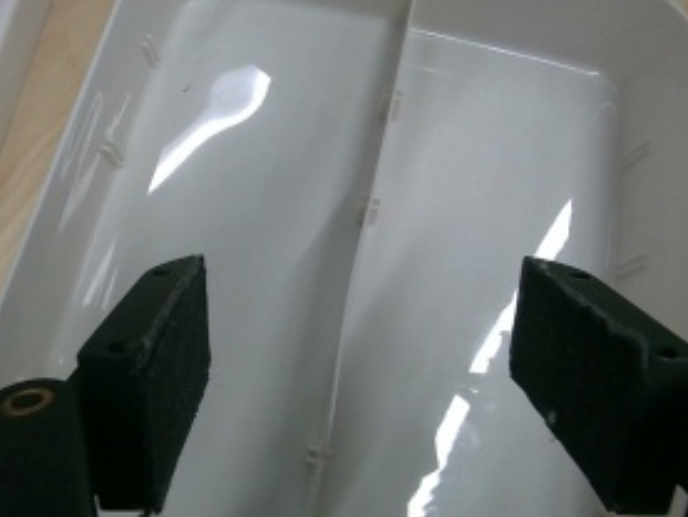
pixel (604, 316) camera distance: 80 mm
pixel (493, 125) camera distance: 188 mm
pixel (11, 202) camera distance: 166 mm
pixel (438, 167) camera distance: 182 mm
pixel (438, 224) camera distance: 177 mm
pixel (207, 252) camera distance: 167 mm
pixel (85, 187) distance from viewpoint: 156 mm
